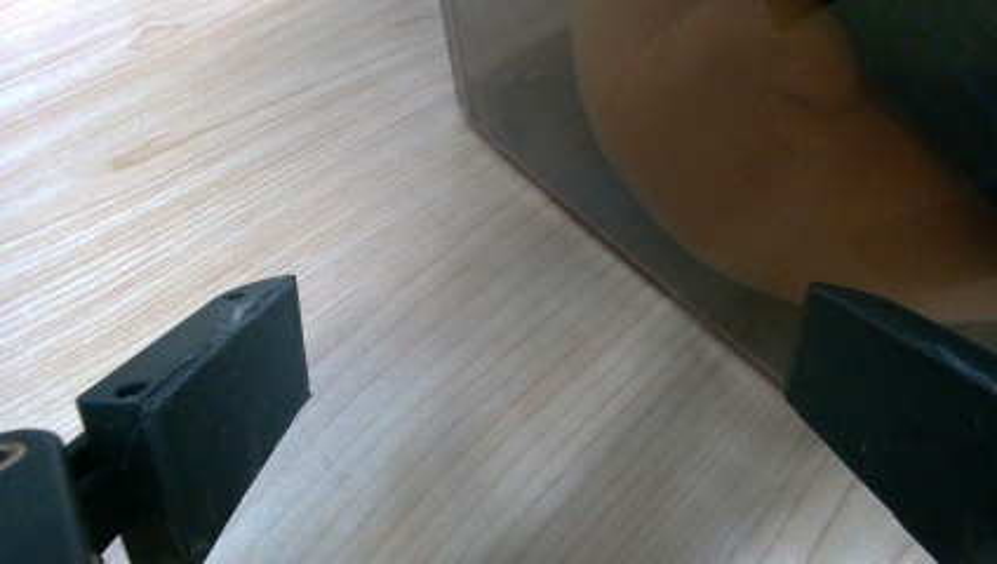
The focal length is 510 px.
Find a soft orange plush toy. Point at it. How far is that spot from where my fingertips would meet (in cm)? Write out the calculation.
Where the fingertips would meet: at (541, 316), depth ≈ 11.4 cm
Soft orange plush toy: at (791, 179), depth ≈ 8.8 cm
Ahead = object depth - fingertip depth = 8.8 - 11.4 = -2.6 cm
Right of the fingertips ≈ 4.1 cm
Down from the fingertips ≈ -2.5 cm
Straight-line distance = sqrt(ahead^2 + right^2 + down^2) = sqrt((-2.6)^2 + 4.1^2 + (-2.5)^2) = 5.5 cm
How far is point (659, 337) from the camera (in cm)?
14.4
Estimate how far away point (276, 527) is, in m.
0.12
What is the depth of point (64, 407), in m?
0.13
